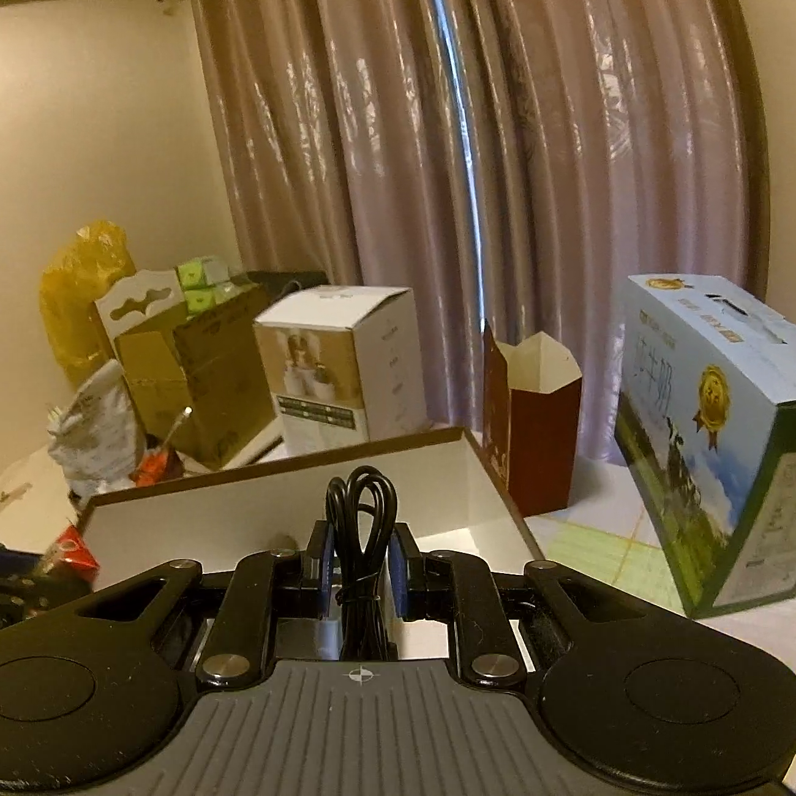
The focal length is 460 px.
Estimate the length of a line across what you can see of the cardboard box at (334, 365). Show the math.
Real span ≈ 18.2 cm
Opposite edges: (267, 378), (419, 350)
Apparent span = √((419 - 267)² + (378 - 350)²) = 155 px
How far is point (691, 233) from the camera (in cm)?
88.1
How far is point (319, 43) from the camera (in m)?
1.128
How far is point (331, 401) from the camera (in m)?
0.487
